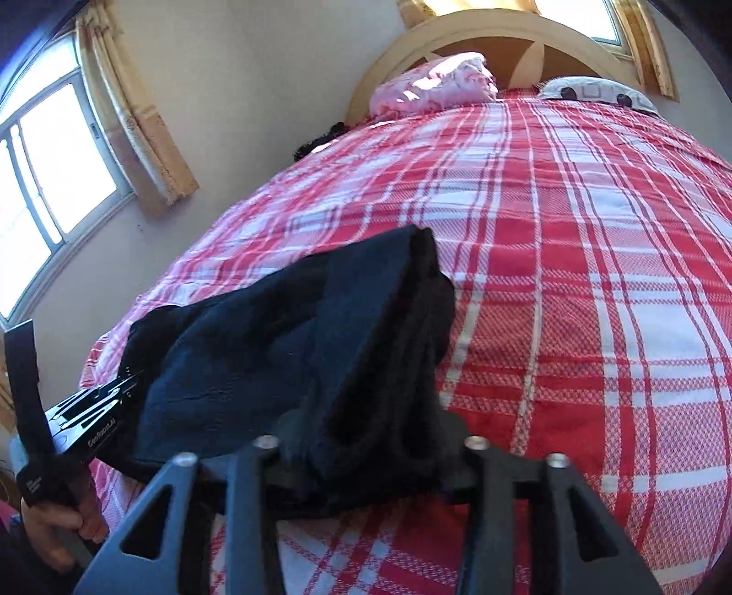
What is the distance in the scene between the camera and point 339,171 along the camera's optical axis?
471mm

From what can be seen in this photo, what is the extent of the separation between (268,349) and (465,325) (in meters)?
0.11

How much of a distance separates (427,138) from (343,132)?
1.11m

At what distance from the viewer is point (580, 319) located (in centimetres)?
11.7

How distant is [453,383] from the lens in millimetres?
127

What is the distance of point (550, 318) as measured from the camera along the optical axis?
126mm

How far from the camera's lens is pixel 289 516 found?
95 millimetres

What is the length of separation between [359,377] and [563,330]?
107 mm

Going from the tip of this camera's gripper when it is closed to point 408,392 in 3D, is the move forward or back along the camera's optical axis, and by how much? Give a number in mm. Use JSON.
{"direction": "back", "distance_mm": 40}

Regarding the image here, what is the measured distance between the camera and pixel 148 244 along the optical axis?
1009 mm

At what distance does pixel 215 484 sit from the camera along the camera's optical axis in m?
0.06

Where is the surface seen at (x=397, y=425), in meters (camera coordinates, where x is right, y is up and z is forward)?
(0.009, -0.035, 0.084)

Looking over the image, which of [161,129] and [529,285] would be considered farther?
[161,129]

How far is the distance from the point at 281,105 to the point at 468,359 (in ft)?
6.92

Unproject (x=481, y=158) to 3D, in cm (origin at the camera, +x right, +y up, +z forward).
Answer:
(15.1, 21.2, 31.9)

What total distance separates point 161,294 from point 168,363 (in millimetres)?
304

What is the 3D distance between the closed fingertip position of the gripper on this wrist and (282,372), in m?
0.04

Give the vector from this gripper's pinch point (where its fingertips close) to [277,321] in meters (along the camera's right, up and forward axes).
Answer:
(-0.051, 0.033, 0.019)

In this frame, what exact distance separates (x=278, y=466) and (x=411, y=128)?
837 mm

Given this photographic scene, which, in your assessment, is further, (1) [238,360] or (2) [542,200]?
(2) [542,200]

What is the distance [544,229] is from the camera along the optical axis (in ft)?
0.59

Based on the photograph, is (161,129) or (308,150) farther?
(308,150)

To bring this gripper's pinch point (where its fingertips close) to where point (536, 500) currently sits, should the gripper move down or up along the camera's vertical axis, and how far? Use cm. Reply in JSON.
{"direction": "down", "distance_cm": 1.9}

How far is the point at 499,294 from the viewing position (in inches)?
6.06

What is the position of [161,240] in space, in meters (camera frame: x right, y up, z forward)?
(-1.009, 0.363, 1.058)

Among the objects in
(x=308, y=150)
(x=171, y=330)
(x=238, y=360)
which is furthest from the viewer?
(x=308, y=150)

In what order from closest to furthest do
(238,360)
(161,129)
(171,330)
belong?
1. (238,360)
2. (171,330)
3. (161,129)
